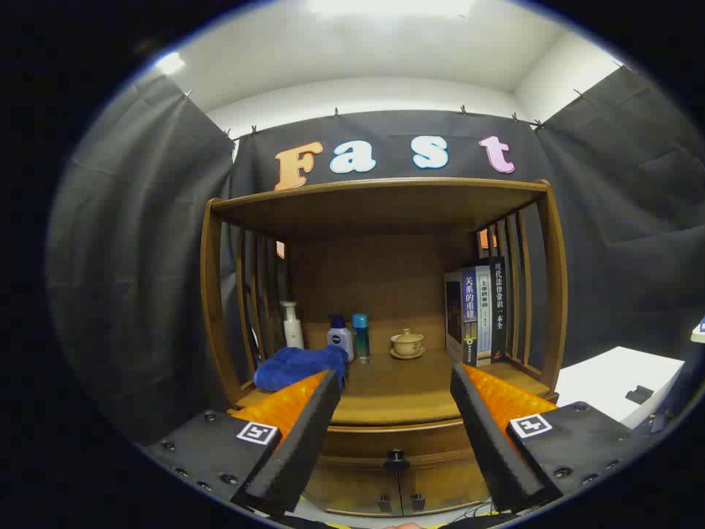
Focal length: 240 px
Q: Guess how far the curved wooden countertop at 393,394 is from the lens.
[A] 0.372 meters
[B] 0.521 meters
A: A
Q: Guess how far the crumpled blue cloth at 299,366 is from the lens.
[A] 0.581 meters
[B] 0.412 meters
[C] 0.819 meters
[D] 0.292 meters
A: B
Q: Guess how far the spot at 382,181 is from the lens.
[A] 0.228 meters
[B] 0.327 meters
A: B
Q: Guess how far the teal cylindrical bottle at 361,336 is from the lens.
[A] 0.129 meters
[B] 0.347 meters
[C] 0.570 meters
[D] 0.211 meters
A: C
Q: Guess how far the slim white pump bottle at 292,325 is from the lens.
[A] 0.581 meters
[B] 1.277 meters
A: A
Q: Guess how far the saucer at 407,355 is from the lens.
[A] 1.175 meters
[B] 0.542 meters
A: B
